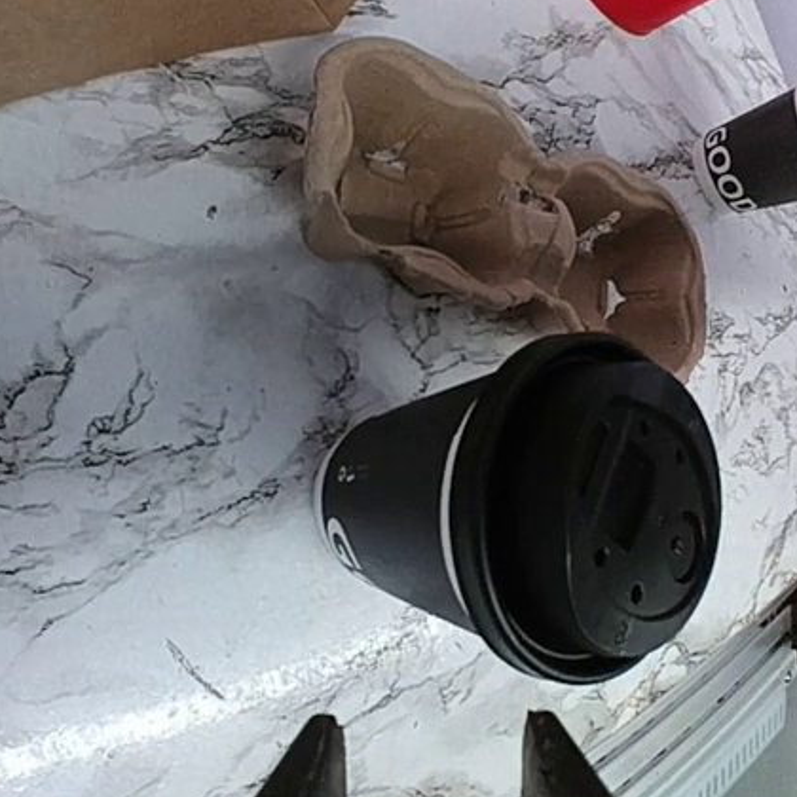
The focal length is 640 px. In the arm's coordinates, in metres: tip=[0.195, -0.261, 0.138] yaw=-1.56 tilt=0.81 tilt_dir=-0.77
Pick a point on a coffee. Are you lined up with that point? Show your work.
Coffee: at (530, 509)
Spot straight below the gripper: (202, 604)
Error right in the image ≈ 0.037 m
Error up in the image ≈ 0.035 m
Image right, in the arm's axes = (cos(yaw), sin(yaw)) = (cos(-1.56), sin(-1.56)) = (0.011, -1.000)
Image up, in the arm's axes = (-sin(yaw), cos(yaw)) = (1.000, 0.011)
Move = error right · image right + error up · image up = 0.037 · (0.011, -1.000) + 0.035 · (1.000, 0.011) = (0.035, -0.037) m
Target = tip + move = (0.195, -0.261) + (0.035, -0.037) = (0.230, -0.298) m
Length of the move = √(0.035² + (-0.037)²) = 0.051 m
Lined up (within 0.02 m)? 0.051 ≥ 0.02, so no
